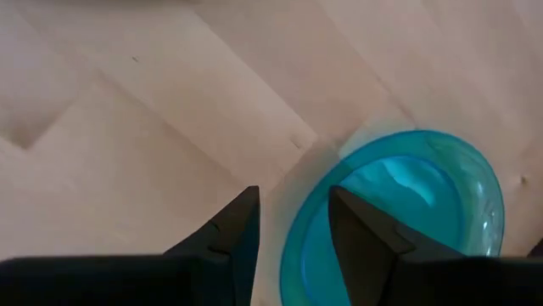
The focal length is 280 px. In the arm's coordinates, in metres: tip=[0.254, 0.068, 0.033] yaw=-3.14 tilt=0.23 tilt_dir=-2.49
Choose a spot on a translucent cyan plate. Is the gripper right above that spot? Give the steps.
Translucent cyan plate: at (419, 172)
Where the gripper would land: (275, 170)
Gap right in the picture ≈ 0.093 m
Gap up in the picture ≈ -0.006 m
Picture right, in the arm's axes = (cos(yaw), sin(yaw)) = (cos(-3.14), sin(-3.14)) = (-1.000, -0.002)
Picture up, in the arm's axes = (-sin(yaw), cos(yaw)) = (0.002, -1.000)
Move = gap right × picture right + gap up × picture up = 0.093 × (-1.000, -0.002) + (-0.006) × (0.002, -1.000) = (-0.093, 0.006) m
Target = tip + move = (0.254, 0.068) + (-0.093, 0.006) = (0.161, 0.074) m
Length of the move = √((-0.093)² + 0.006²) = 0.093 m
Lined up (within 0.02 m)? 0.093 ≥ 0.02, so no
